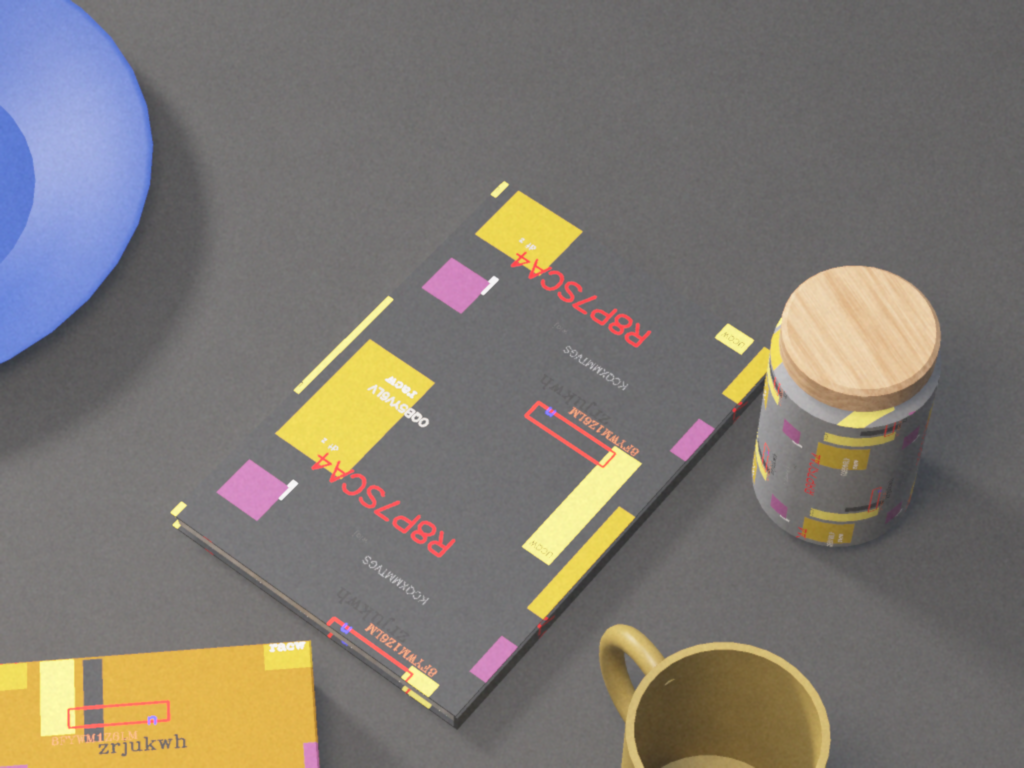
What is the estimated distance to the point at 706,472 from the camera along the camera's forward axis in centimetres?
129.6

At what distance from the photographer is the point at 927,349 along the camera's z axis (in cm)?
119.2

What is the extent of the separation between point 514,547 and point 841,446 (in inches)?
5.75

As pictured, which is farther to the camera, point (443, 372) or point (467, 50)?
point (467, 50)

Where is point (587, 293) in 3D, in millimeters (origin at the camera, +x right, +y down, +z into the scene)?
(33, -39, 1334)

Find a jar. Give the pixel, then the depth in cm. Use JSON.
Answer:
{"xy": [846, 405], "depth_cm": 118.8}

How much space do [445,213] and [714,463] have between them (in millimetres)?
175

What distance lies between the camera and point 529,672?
1.241 metres

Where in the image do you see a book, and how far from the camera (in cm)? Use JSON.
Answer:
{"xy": [476, 451], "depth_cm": 128.7}

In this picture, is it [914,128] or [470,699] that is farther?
[914,128]

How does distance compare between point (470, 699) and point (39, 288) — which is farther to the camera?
point (39, 288)

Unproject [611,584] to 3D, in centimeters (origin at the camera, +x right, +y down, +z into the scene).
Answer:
(4.1, 8.3, 126.5)

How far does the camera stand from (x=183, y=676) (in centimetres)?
119.6

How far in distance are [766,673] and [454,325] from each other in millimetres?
248

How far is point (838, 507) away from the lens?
124.4 cm

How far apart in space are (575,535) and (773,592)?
85 mm

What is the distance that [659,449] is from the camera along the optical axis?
1289mm

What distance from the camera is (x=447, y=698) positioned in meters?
1.221

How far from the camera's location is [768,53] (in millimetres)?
1425
